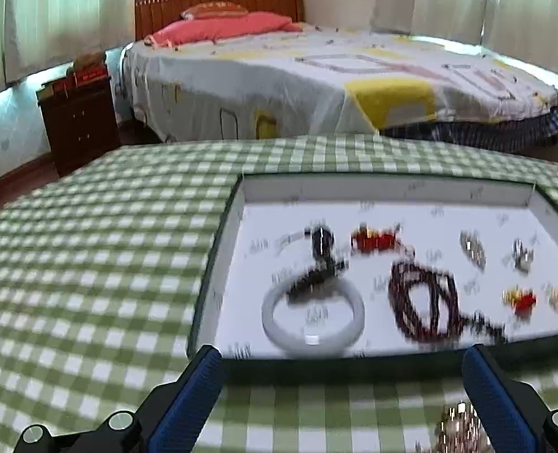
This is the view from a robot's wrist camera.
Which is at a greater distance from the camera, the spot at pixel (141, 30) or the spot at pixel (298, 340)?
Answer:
The spot at pixel (141, 30)
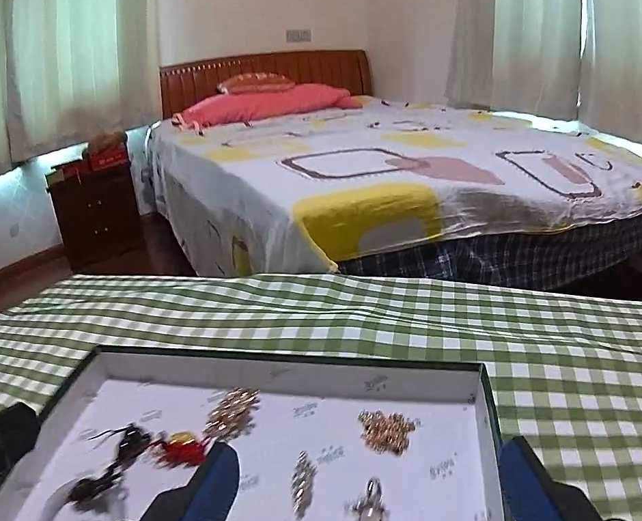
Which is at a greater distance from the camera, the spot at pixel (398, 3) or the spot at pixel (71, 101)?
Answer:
The spot at pixel (398, 3)
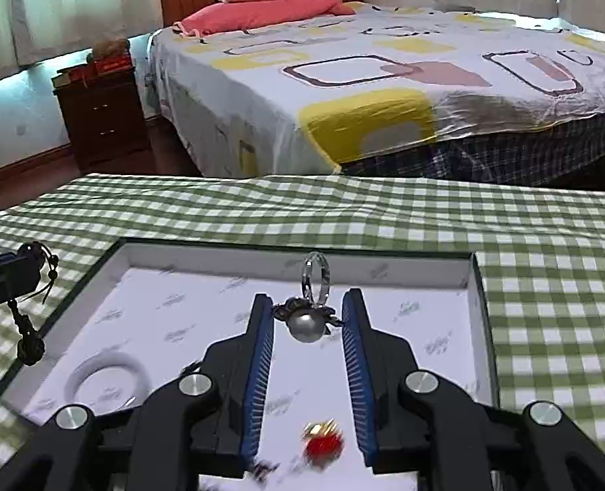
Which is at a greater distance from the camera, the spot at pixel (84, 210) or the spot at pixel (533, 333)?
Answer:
The spot at pixel (84, 210)
